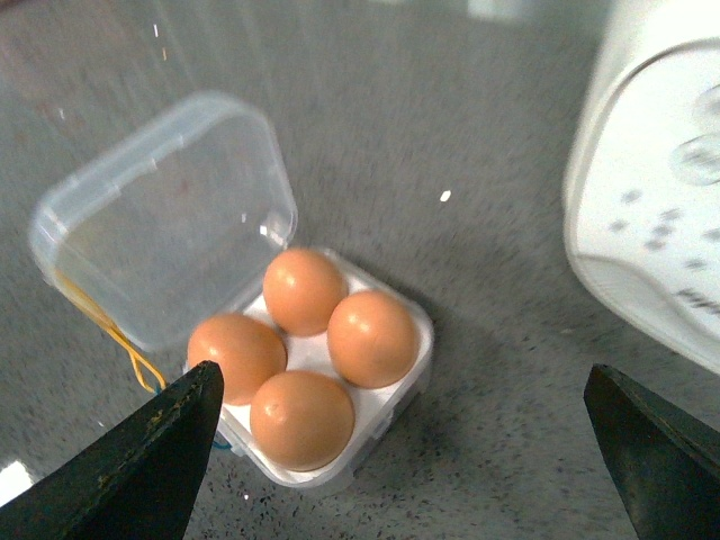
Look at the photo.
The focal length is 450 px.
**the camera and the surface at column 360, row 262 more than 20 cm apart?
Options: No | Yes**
Yes

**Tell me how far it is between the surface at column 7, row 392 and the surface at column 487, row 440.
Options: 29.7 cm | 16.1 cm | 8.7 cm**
29.7 cm

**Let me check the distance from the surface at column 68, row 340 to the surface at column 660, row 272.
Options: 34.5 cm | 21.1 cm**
34.5 cm

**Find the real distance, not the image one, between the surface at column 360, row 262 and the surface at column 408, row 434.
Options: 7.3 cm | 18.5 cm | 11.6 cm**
11.6 cm

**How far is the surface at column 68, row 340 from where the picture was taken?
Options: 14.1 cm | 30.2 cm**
30.2 cm

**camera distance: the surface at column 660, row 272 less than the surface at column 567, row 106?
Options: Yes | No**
Yes

